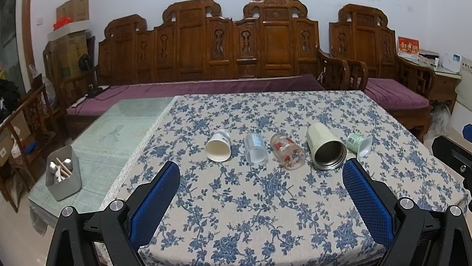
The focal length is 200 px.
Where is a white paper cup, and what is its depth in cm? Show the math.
Position in the image: (218, 150)
Opposite edges: (204, 146), (231, 146)
Size in the image = 231 - 204 = 27 px
Real size ~ 7.2 cm
Distance = focal length * real size / size in the image = 200 * 7.2 / 27 = 53.3 cm
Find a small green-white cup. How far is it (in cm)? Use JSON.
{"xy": [359, 143], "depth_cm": 51.3}
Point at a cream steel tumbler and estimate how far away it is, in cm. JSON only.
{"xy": [325, 147], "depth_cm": 49.5}
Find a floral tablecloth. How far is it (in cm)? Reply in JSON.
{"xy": [262, 210], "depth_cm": 38.9}
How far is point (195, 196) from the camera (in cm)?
42.0
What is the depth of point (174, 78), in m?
1.608
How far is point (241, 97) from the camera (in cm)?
94.5
